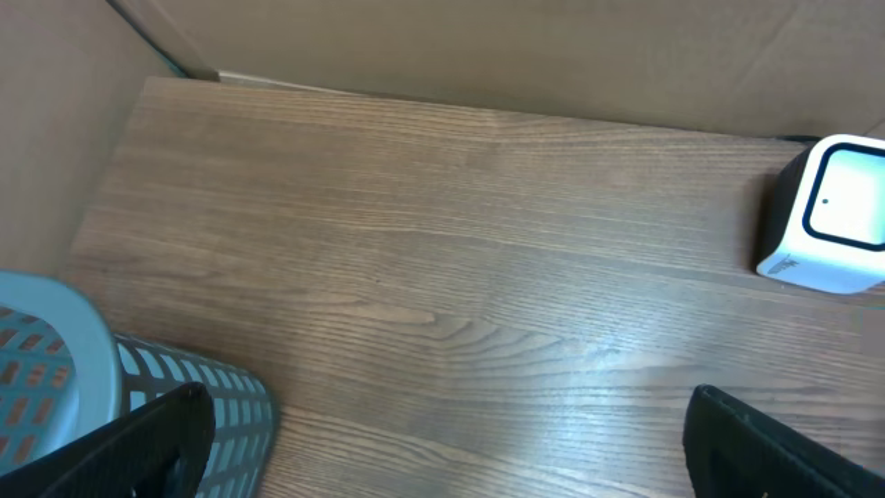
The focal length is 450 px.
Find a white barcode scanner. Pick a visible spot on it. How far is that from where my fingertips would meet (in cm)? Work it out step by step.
Where the fingertips would meet: pixel (439, 410), depth ≈ 9.5 cm
White barcode scanner: pixel (822, 249), depth ≈ 38.8 cm
Ahead = object depth − fingertip depth = 38.8 − 9.5 = 29.3 cm
Right of the fingertips ≈ 33.1 cm
Down from the fingertips ≈ -3.5 cm
Total distance = √(ahead² + right² + down²) = √(29.3² + 33.1² + (-3.5)²) = 44.3 cm
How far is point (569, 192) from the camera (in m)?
0.502
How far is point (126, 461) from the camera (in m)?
0.064
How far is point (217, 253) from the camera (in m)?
0.534
